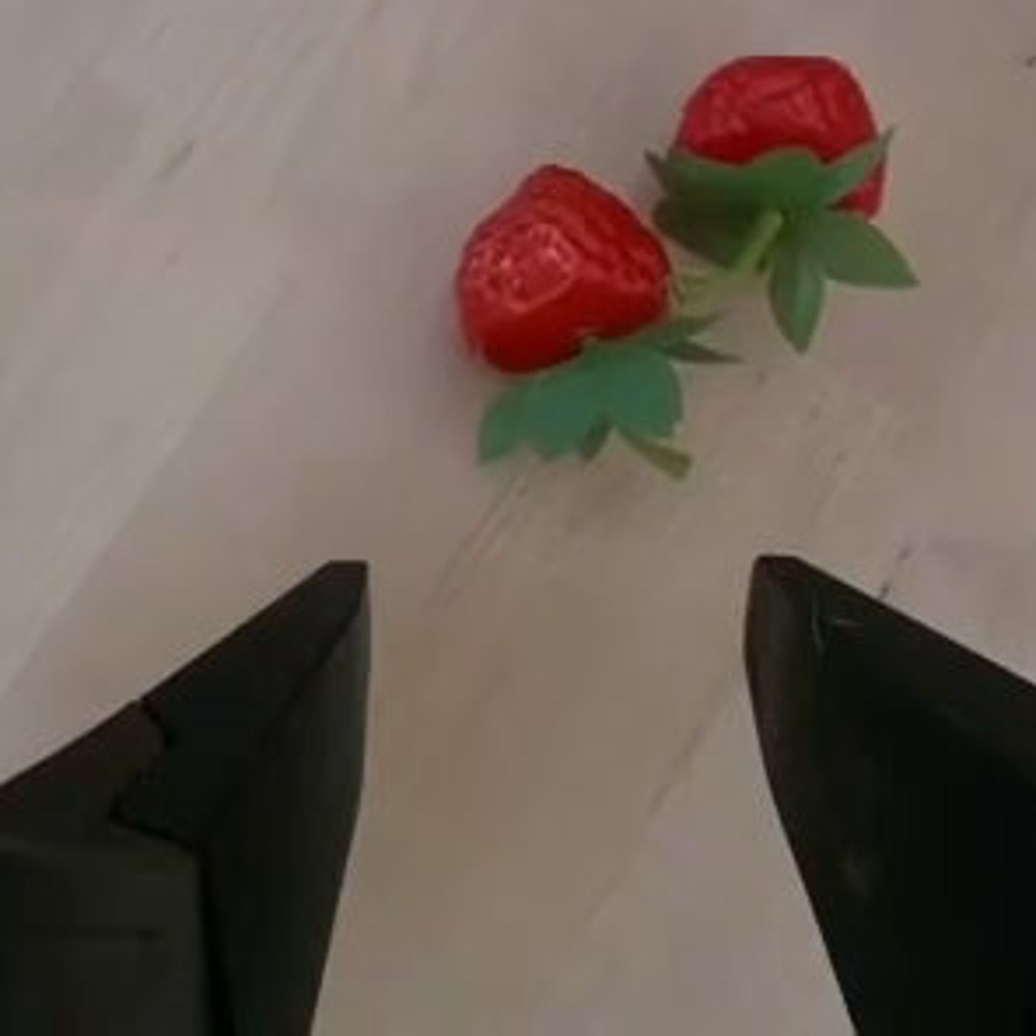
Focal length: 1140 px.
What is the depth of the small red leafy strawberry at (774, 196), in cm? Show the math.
Physical span ≈ 4.3 cm
Endpoints: (748, 56), (804, 349)
Span in pixels = √((804 − 748)² + (349 − 56)²) = 298 px
Depth = focal length × physical span / span in pixels = 1140 × 4.3 / 298 = 16.4 cm
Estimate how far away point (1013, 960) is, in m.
0.066
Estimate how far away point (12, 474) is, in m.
0.171
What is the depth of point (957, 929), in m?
0.071
